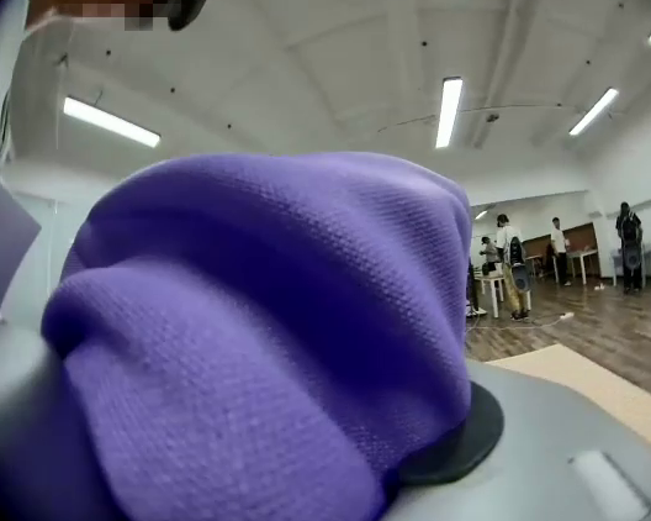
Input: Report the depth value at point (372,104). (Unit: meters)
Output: 2.26 m
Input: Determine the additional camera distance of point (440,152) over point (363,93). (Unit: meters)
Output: 0.91 m
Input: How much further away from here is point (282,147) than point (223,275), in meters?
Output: 3.07 m
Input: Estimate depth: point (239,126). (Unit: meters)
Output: 2.47 m
